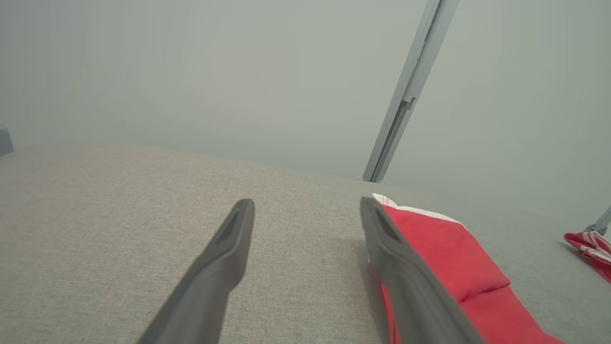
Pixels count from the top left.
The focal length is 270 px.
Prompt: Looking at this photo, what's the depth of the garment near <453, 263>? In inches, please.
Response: 9.5 inches.

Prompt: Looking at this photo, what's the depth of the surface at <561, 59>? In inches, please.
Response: 27.6 inches.

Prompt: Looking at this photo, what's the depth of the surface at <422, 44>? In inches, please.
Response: 26.4 inches.

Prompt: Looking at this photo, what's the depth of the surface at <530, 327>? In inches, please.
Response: 8.1 inches.

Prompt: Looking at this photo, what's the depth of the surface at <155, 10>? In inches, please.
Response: 22.8 inches.

